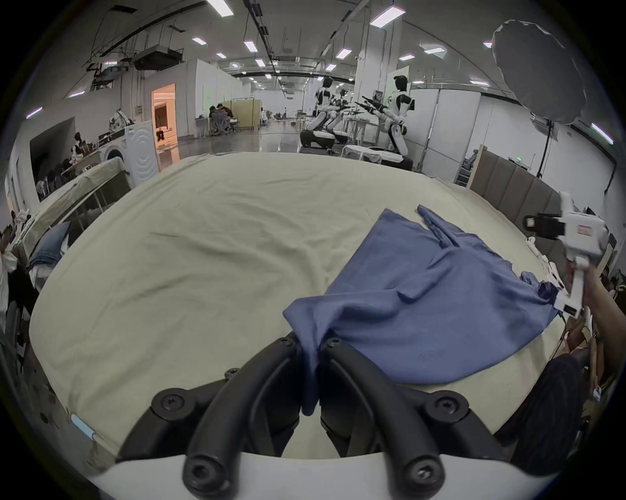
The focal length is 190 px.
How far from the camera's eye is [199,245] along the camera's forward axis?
10.96 inches

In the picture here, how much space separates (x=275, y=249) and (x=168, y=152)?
576.8 cm

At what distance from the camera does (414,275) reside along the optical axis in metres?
0.266

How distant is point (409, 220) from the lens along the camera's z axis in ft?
1.362

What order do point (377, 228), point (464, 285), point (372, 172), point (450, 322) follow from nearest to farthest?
point (450, 322), point (464, 285), point (377, 228), point (372, 172)

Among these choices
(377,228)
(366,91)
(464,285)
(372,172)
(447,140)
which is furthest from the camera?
(366,91)

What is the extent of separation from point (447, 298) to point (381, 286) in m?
0.099

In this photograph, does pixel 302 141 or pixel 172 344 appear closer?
pixel 172 344

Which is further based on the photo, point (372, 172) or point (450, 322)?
point (372, 172)

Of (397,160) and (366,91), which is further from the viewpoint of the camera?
(366,91)

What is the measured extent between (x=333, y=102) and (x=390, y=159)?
2.000 m

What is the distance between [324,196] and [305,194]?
0.172ft

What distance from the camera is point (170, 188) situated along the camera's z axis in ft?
1.522

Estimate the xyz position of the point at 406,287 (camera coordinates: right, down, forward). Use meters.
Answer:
(0.124, 0.049, 0.222)

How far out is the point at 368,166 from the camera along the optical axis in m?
0.873

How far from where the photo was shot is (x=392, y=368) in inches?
5.53

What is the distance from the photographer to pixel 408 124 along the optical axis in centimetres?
309.4

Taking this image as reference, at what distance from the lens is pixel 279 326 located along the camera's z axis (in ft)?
0.637

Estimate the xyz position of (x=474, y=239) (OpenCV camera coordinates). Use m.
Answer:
(0.441, -0.031, 0.382)

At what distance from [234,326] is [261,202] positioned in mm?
301

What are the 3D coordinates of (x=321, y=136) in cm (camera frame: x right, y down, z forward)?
(16.2, -228.9, 323.4)

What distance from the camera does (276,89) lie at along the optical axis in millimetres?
5194

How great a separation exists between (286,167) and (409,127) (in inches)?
160.21
